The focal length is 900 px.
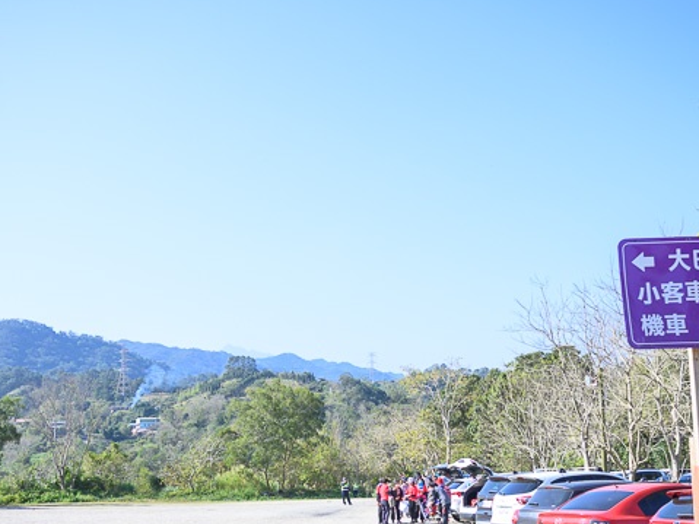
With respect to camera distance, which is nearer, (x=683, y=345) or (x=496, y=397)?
(x=683, y=345)

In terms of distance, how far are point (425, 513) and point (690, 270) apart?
63.3 ft

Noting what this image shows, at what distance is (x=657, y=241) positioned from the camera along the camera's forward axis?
10.2 m

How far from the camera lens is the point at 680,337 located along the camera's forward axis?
1002cm

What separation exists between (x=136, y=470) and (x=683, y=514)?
200 ft

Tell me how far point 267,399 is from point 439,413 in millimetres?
14163

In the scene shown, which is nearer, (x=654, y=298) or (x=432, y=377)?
(x=654, y=298)

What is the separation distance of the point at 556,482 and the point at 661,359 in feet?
37.8

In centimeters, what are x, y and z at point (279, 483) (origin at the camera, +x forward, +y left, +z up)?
(6834, 542, -1722)

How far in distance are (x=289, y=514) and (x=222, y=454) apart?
101ft

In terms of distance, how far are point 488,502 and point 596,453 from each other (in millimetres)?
16880

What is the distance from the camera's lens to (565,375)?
35149 millimetres

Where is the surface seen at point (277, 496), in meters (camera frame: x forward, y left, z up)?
(66.53, 5.39, -17.78)

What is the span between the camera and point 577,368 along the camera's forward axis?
3384cm

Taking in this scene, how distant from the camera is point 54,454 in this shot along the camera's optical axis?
224 feet

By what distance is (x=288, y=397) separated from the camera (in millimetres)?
68706

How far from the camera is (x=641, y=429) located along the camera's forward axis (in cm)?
3408

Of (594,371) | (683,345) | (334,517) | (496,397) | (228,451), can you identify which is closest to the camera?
(683,345)

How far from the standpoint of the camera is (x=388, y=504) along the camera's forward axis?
104ft

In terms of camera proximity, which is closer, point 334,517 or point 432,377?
point 334,517

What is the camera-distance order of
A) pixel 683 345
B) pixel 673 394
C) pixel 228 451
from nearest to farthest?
pixel 683 345
pixel 673 394
pixel 228 451

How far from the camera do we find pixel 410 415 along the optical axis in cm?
7081

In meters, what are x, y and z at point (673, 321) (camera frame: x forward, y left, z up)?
(10.06, -3.65, -0.69)
